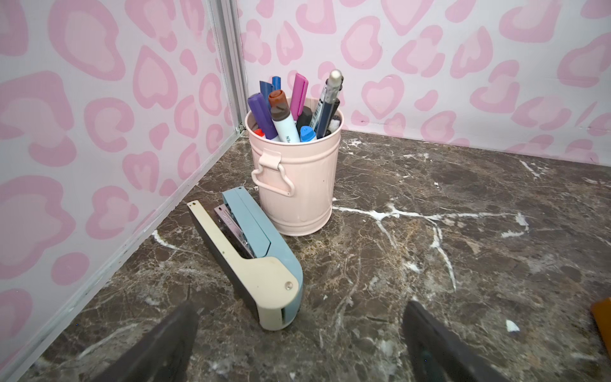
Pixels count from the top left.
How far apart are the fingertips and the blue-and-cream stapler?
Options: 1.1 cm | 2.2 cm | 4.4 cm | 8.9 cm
8.9 cm
